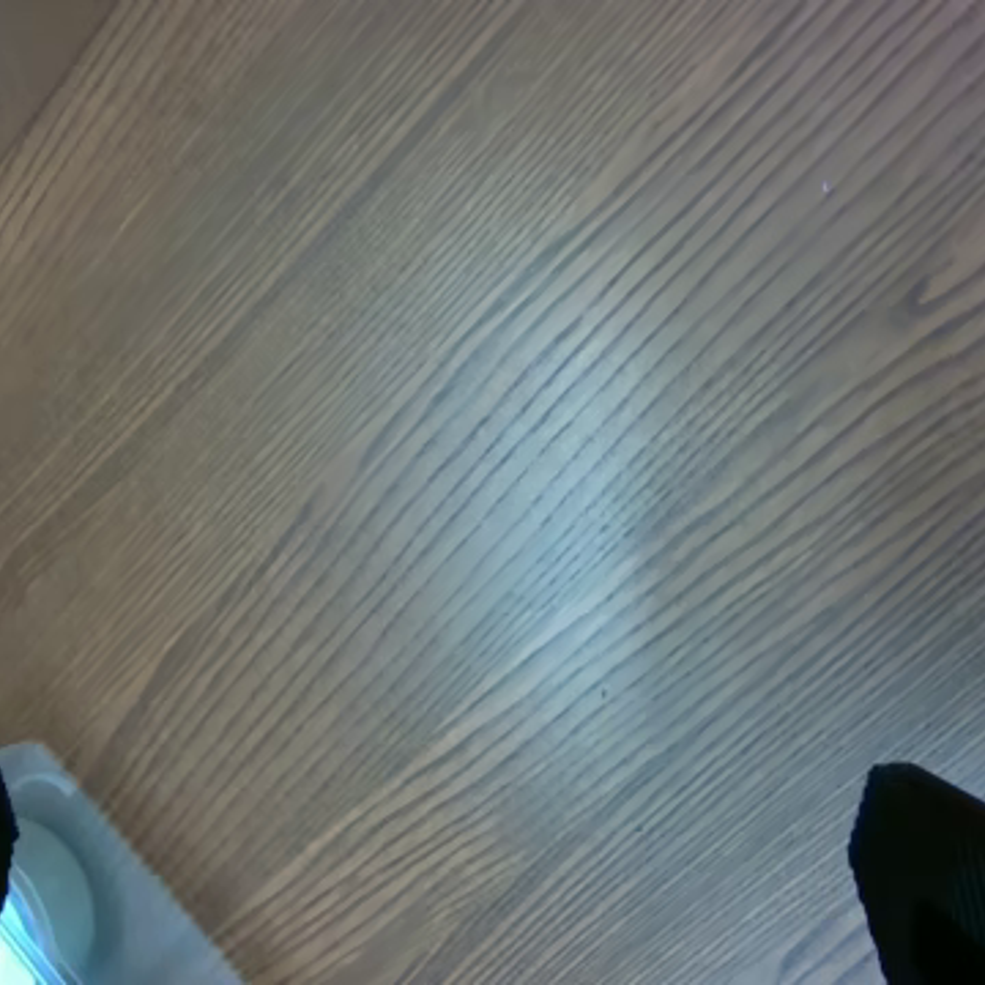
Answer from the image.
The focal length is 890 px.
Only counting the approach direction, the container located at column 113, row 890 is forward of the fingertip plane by 10.4 inches.
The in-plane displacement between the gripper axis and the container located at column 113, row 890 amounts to 6.5 inches to the left and 12.5 inches down.
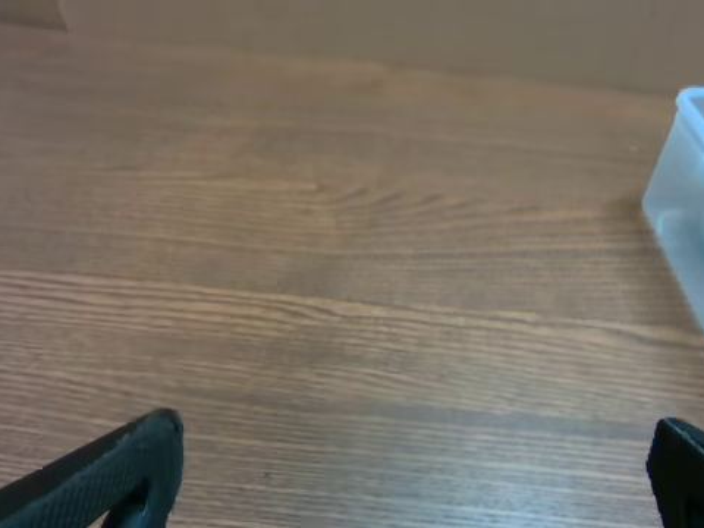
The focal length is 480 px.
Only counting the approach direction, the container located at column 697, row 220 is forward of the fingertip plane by 9.2 inches.
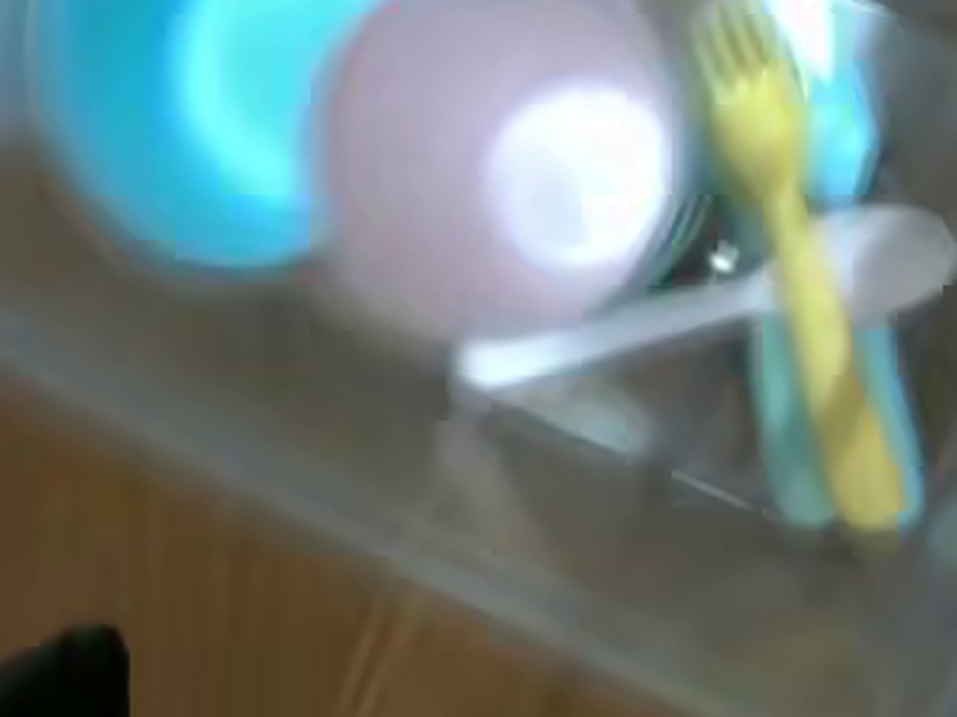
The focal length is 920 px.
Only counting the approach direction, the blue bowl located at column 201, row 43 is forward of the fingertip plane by 9.6 inches.
